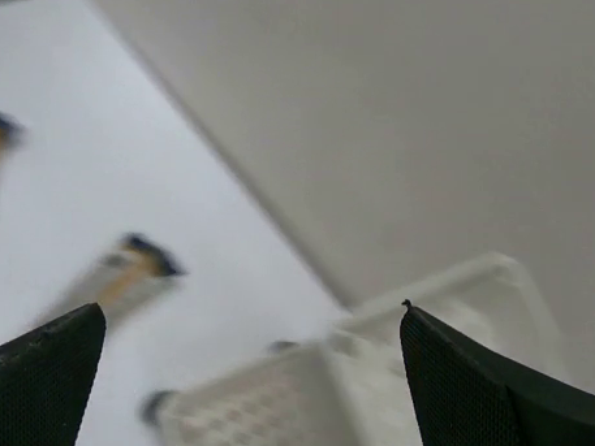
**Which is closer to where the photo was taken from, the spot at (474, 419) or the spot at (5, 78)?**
The spot at (474, 419).

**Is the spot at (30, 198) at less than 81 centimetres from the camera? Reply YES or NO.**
YES.

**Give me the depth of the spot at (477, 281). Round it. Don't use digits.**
Thirty-eight centimetres.

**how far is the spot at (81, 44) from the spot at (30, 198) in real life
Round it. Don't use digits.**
Twenty-five centimetres.

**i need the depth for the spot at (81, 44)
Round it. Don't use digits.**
Sixty-eight centimetres.

